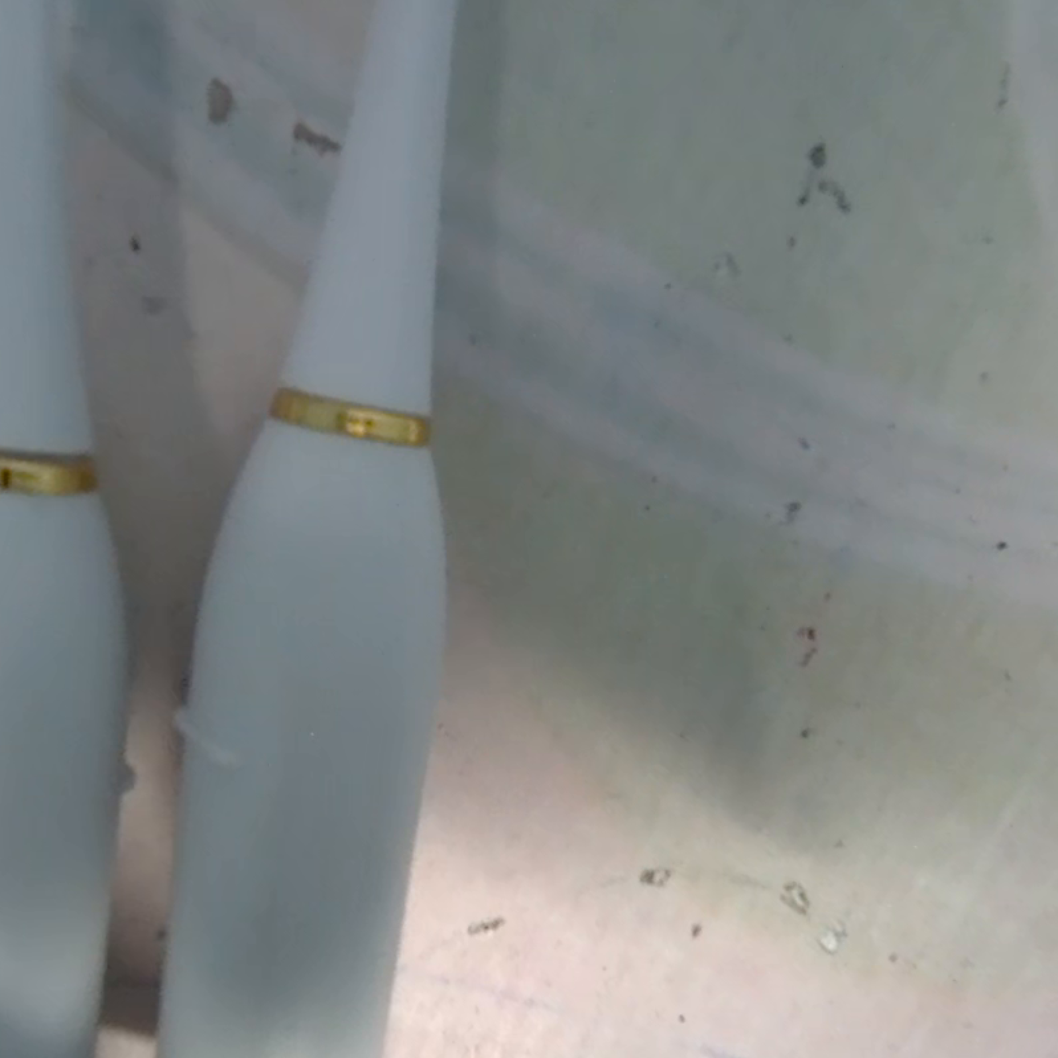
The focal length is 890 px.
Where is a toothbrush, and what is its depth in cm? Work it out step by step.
Position in the image: (306, 725)
Edges: (218, 537), (443, 572)
Size in the image = sqrt((443 - 218)^2 + (572 - 537)^2) = 228 px
Real size: about 2.1 cm
Distance = focal length * real size / size in the image = 890 * 2.1 / 228 = 8.2 cm
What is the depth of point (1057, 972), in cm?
13.3
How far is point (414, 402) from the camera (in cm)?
8.3
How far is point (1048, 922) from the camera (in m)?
0.130
